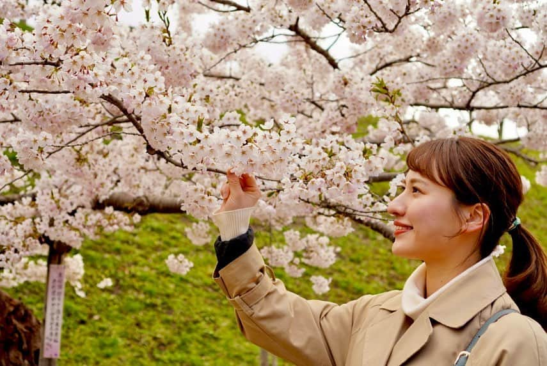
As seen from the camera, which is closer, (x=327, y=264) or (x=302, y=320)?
(x=302, y=320)

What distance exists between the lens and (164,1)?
272cm

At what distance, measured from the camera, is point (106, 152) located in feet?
14.4

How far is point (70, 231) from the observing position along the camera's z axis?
14.4ft

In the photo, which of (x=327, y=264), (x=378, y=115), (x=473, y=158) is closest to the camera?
(x=473, y=158)

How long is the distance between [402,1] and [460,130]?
2.58ft

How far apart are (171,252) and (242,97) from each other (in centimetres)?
363

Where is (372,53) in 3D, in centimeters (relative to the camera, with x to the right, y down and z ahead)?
(93, -122, 595)

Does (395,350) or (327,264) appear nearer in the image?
(395,350)

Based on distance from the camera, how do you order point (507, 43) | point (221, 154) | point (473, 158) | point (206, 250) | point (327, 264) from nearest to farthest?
point (473, 158) → point (221, 154) → point (507, 43) → point (327, 264) → point (206, 250)

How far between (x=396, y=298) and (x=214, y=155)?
737 mm

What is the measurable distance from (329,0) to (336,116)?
0.82 metres

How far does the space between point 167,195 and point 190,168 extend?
125 inches

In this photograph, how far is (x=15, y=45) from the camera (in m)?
2.25

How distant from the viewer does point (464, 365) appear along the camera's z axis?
1.41 meters

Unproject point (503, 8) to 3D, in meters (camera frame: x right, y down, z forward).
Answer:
(1.43, -1.09, 3.92)

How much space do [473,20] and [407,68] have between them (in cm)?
106

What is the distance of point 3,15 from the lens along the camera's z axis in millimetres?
3824

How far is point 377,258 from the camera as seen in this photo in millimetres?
9430

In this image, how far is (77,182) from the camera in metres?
4.12

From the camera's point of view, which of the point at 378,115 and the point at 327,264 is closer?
the point at 378,115

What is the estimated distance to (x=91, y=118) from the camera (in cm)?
373

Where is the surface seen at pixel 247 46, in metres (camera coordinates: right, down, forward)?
(-0.19, -1.01, 4.66)
